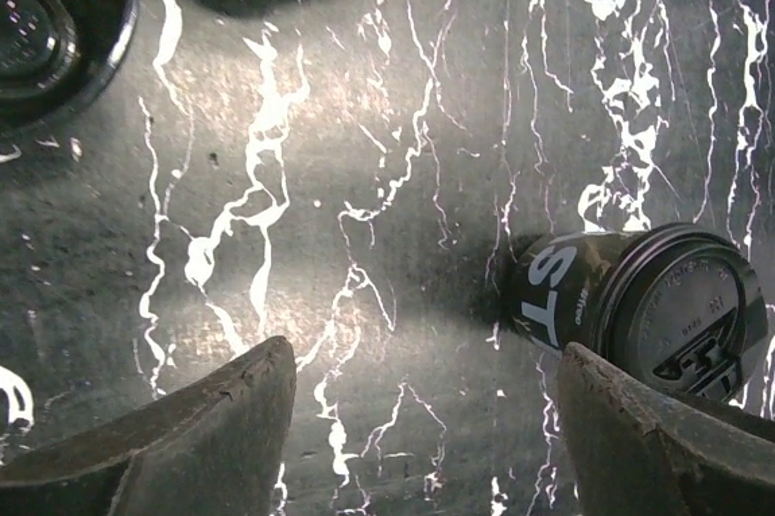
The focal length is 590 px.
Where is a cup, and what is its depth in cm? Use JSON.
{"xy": [647, 297], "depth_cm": 23.0}
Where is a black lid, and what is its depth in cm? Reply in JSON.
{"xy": [688, 318], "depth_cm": 24.2}
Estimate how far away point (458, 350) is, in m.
0.32
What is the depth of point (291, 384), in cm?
14.6
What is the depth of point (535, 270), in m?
0.29
